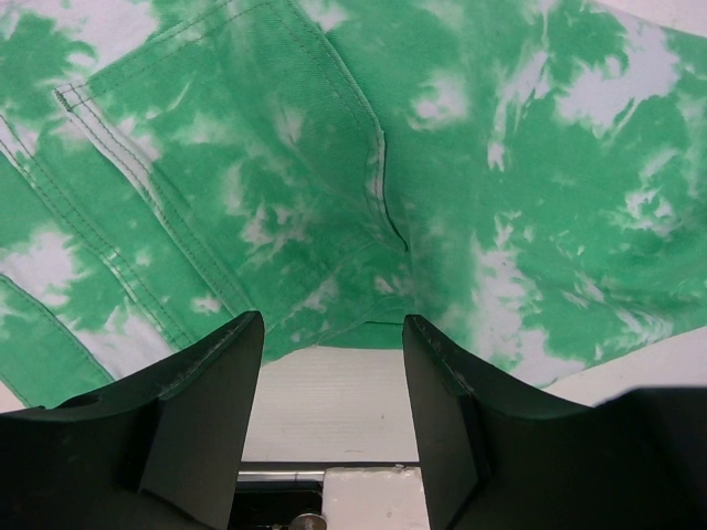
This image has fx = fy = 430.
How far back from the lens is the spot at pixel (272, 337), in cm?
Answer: 25 centimeters
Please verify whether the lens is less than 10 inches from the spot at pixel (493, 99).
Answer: Yes
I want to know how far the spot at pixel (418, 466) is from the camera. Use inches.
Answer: 13 inches
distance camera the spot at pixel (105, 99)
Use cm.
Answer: 20 centimeters
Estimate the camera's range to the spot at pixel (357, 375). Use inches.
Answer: 12 inches
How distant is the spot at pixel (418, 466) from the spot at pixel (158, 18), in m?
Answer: 0.33 meters
